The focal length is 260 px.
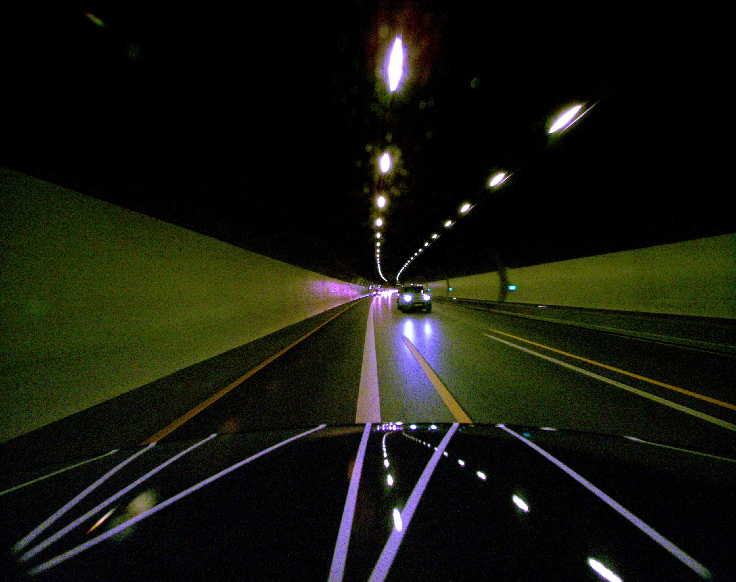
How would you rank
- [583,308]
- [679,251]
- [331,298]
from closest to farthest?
1. [679,251]
2. [583,308]
3. [331,298]

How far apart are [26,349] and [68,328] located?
49 cm

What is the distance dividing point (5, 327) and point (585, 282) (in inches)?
829

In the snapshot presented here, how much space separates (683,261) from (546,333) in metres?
6.78

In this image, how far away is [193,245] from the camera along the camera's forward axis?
5.87 metres

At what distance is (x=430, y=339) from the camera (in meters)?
8.69

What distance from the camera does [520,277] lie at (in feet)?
72.4

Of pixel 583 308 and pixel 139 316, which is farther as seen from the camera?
pixel 583 308

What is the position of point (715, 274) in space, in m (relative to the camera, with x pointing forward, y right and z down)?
(9.48, 12.69, -0.69)

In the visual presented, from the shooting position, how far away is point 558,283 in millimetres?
17584

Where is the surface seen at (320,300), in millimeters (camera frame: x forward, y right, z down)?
(20621, -3891, 544)

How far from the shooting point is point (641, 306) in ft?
39.4

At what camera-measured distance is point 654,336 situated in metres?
6.54

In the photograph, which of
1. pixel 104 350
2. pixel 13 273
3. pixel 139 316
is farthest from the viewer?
pixel 139 316

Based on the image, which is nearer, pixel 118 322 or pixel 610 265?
pixel 118 322

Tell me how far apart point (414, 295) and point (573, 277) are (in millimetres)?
10019

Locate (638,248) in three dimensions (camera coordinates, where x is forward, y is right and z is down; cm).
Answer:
(1194, 1241, -208)

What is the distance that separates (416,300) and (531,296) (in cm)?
958

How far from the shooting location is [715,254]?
9386 mm

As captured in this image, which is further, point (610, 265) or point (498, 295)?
point (498, 295)

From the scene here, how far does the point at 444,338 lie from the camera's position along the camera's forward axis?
8961mm

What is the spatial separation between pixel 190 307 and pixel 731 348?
1146 cm

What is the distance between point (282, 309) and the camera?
12.1 metres
